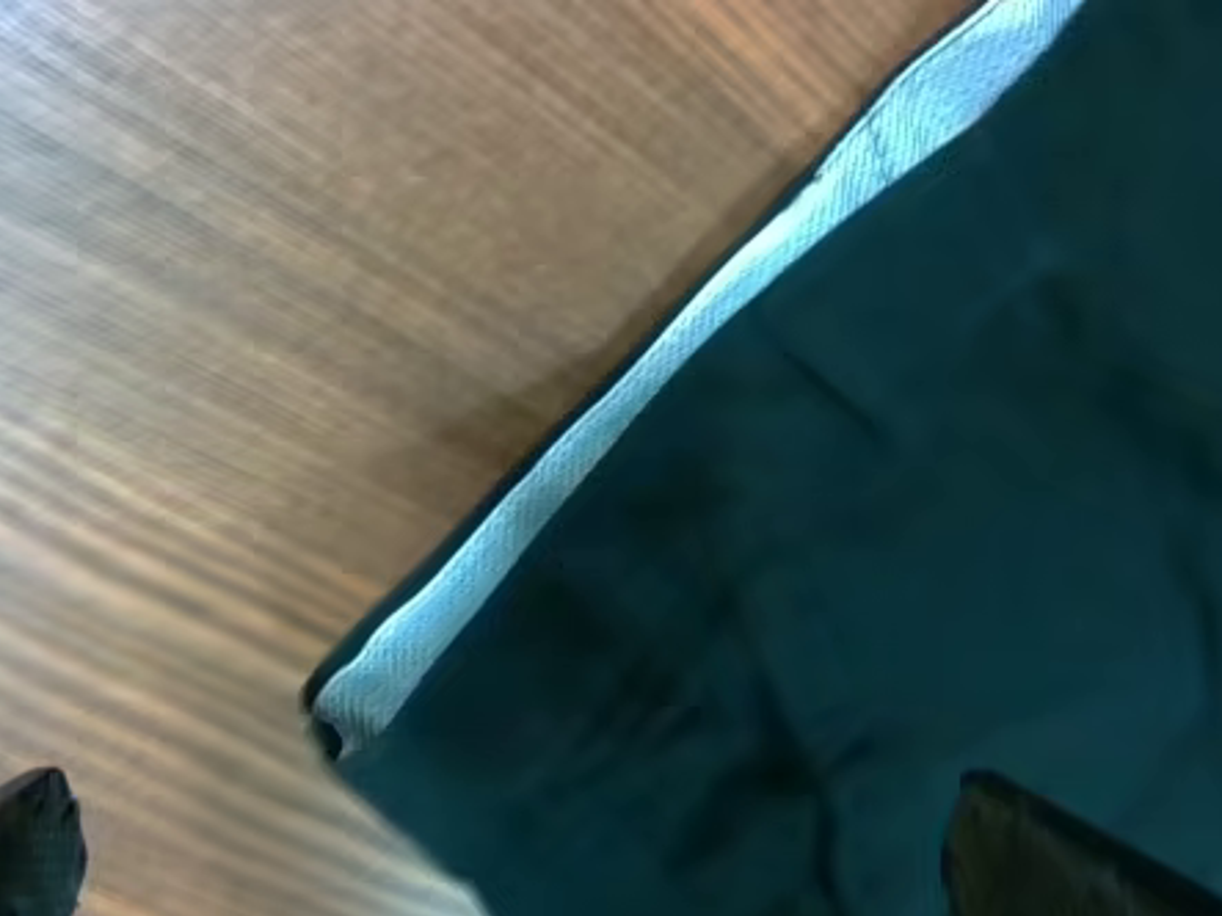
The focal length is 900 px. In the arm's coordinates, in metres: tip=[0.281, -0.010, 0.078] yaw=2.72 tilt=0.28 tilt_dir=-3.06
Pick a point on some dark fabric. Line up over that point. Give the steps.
Dark fabric: pixel (980, 533)
Going straight down, the gripper lands at: (403, 524)
Gap right in the image ≈ 0.139 m
Gap up in the image ≈ -0.013 m
Image right, in the arm's axes = (cos(yaw), sin(yaw)) = (cos(2.72), sin(2.72)) = (-0.912, 0.409)
Image up, in the arm's axes = (-sin(yaw), cos(yaw)) = (-0.409, -0.912)
Move = gap right * image right + gap up * image up = 0.139 * (-0.912, 0.409) + (-0.013) * (-0.409, -0.912) = (-0.121, 0.069) m
New position = tip + move = (0.281, -0.010) + (-0.121, 0.069) = (0.160, 0.059) m
Length of the move = sqrt((-0.121)^2 + 0.069^2) = 0.139 m
Lined up before moving (within 0.02 m)? 0.139 >= 0.02, so no
